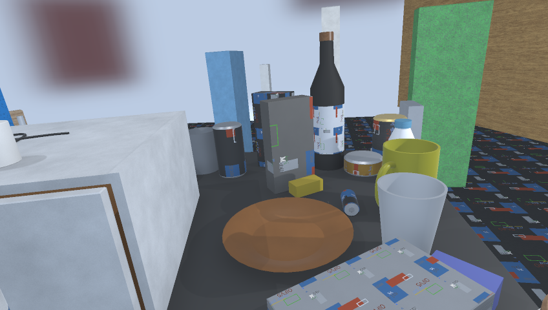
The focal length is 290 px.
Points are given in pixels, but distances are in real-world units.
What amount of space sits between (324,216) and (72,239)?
1.095 ft

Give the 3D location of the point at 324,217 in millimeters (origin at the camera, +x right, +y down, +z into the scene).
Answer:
(81, 99, 459)

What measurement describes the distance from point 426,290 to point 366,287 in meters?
0.050

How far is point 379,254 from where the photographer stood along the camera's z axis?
0.963ft

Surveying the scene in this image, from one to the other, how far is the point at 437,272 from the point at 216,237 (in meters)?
0.302

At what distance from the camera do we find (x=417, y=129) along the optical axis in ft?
5.877

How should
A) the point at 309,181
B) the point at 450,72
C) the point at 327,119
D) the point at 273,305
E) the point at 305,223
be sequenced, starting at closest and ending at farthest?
1. the point at 273,305
2. the point at 305,223
3. the point at 309,181
4. the point at 327,119
5. the point at 450,72

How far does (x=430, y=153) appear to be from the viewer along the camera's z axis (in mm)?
410

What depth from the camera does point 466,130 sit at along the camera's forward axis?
78.97 inches

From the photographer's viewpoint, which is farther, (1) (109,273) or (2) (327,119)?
(2) (327,119)

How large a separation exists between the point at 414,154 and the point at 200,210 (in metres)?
0.374

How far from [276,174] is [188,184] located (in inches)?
6.58

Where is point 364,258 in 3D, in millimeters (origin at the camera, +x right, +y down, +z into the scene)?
(91, 104, 291)

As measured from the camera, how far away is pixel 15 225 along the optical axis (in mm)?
232

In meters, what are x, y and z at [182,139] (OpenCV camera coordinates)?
(-0.156, -0.027, 0.492)

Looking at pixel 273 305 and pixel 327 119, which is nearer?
pixel 273 305

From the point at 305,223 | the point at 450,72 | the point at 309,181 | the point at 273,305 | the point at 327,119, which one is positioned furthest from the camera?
the point at 450,72

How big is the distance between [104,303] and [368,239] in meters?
0.329

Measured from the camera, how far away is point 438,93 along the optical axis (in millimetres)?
1959

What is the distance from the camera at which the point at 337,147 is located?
2.154ft

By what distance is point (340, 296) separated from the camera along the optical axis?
247 millimetres

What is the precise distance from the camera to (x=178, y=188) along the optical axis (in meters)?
0.427

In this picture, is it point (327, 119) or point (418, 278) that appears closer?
point (418, 278)
